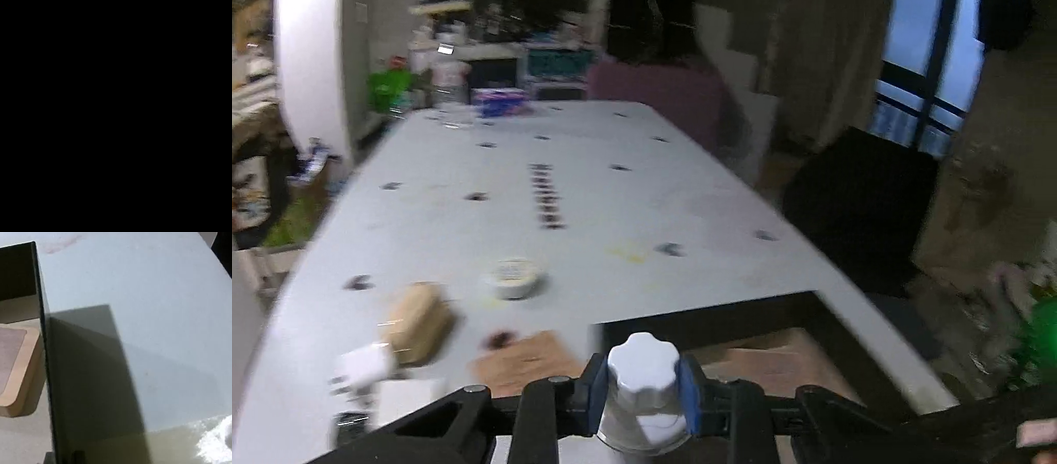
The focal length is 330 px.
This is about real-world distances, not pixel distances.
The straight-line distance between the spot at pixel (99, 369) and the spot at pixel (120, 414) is 35 mm.
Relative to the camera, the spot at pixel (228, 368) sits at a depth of 215 mm.
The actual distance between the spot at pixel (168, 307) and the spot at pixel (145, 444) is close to 113 mm.
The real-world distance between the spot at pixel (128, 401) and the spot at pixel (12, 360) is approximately 76 mm.
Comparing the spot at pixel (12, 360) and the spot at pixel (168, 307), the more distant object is the spot at pixel (168, 307).
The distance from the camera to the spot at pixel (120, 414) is 194 mm.
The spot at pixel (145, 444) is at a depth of 180 mm.
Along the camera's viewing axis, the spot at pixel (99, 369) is 214 mm out.
